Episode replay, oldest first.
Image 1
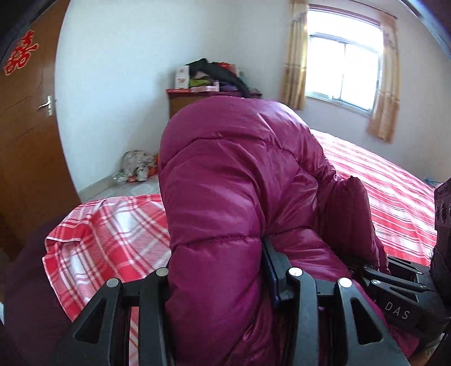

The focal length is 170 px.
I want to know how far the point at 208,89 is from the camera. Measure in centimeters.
about 133.1 cm
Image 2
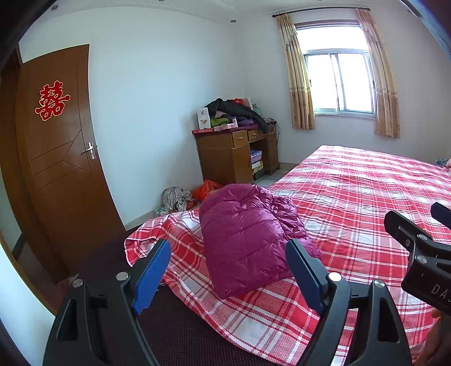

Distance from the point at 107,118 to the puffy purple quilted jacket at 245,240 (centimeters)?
about 170.8 cm
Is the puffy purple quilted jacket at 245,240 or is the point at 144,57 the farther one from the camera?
the point at 144,57
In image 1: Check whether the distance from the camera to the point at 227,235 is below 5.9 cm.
nope
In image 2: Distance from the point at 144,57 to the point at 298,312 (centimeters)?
about 231.5 cm
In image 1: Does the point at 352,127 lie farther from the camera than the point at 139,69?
yep
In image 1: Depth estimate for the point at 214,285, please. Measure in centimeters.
about 7.4 cm
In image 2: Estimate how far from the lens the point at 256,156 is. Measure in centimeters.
about 225.5 cm
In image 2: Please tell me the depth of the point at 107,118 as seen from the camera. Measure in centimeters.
about 126.0 cm
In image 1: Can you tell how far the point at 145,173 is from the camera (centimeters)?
about 150.7 cm
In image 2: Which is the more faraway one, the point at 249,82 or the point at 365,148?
the point at 249,82
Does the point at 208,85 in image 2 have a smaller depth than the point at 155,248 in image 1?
nope
